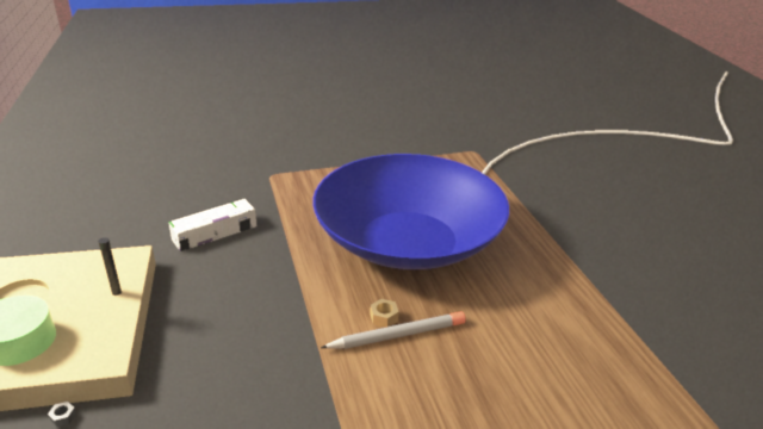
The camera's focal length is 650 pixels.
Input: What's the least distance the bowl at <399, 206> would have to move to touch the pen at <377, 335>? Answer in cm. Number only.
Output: 4
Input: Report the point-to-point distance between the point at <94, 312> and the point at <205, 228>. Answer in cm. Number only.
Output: 12
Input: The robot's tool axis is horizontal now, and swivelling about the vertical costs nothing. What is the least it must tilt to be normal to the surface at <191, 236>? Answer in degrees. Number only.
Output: 1
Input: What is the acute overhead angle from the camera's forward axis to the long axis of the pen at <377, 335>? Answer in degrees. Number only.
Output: 71
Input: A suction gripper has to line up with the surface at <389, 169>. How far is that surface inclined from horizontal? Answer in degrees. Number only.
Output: 53
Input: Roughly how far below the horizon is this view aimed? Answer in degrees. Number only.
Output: 33
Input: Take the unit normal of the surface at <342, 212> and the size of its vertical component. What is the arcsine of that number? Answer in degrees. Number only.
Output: 51
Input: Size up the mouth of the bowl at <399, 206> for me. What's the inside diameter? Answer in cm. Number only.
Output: 16
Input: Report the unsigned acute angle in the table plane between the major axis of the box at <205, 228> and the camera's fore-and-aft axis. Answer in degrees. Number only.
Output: 54
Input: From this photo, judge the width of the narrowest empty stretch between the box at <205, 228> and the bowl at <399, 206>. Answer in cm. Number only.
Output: 6
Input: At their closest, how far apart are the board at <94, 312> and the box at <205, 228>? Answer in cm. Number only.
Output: 2
